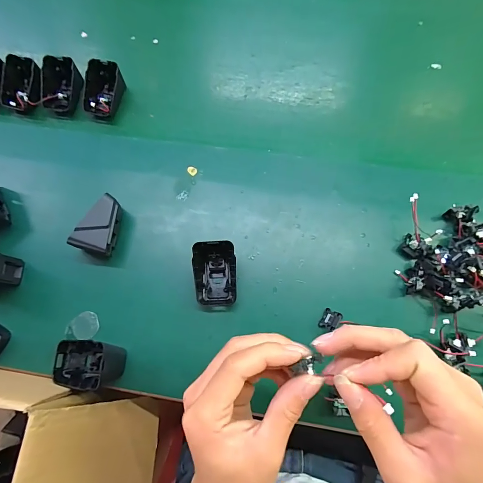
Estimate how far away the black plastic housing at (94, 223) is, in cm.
35.3
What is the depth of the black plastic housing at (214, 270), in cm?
33.2
